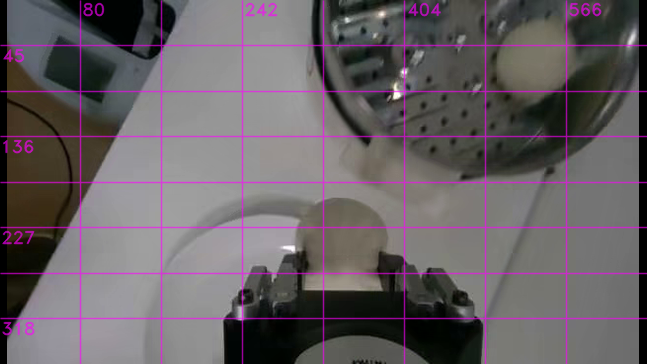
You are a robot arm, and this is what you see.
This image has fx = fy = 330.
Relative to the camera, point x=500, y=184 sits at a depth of 51.0cm.
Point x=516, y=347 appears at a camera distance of 49.7cm.
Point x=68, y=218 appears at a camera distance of 107.3cm.
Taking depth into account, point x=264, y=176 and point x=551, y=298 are 47.5cm apart.
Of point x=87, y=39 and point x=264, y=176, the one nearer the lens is point x=264, y=176.
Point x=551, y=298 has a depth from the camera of 50.2cm.
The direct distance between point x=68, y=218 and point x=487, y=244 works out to 124.0cm.
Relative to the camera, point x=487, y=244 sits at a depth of 50.5cm.
